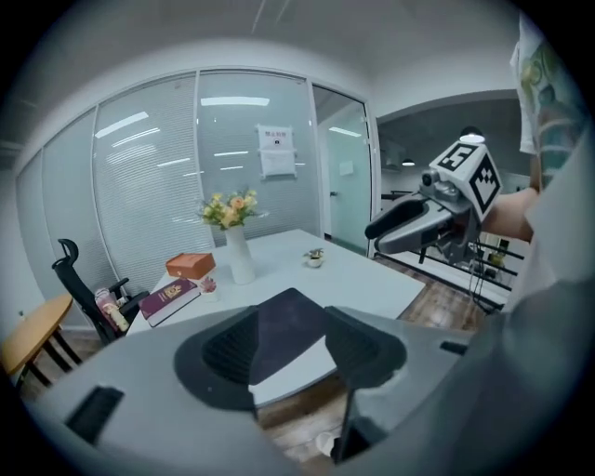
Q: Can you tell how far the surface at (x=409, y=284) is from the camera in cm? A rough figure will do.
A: 40 centimetres
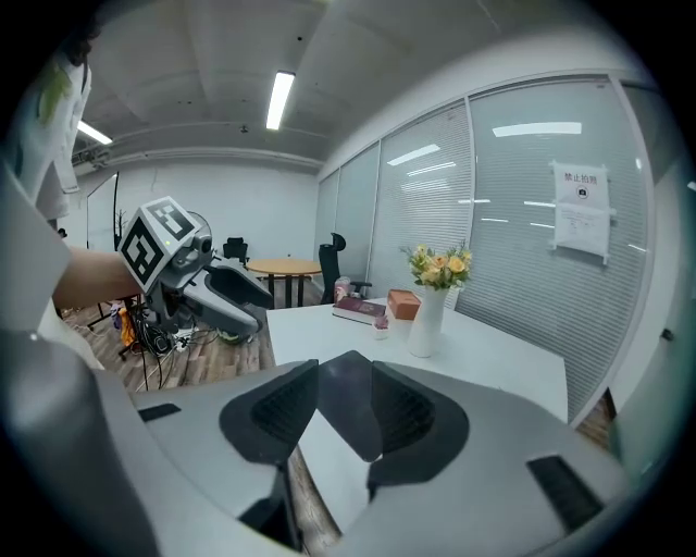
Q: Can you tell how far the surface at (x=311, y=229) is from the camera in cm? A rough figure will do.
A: 376 centimetres
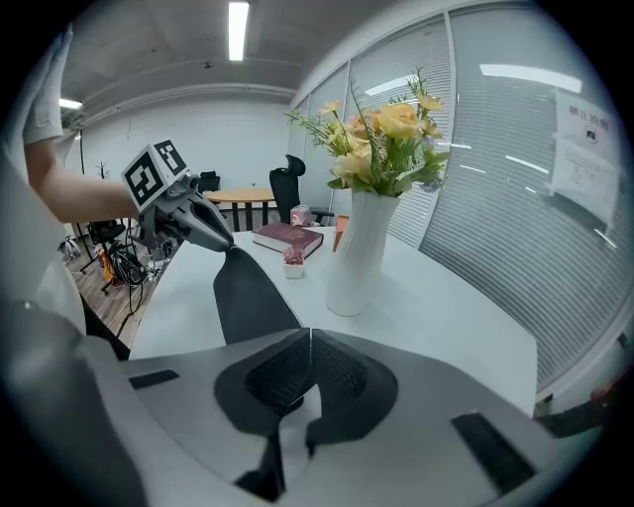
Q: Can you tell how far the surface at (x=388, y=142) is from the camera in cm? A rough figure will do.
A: 11 centimetres
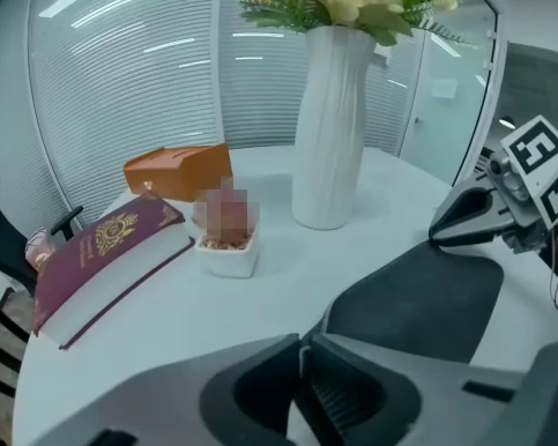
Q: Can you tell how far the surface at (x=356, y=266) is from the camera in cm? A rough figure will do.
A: 18 centimetres
